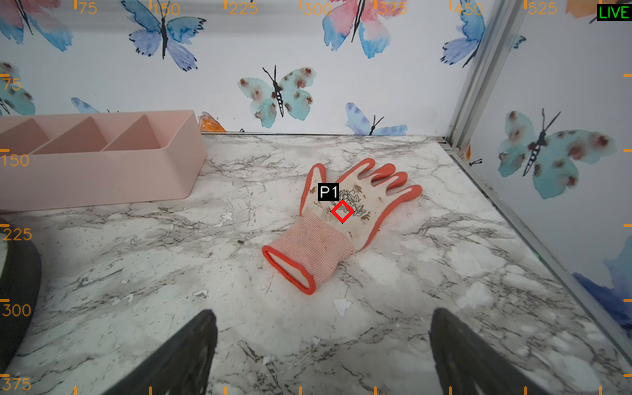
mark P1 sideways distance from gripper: 0.027 m to the right
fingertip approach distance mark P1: 0.162 m
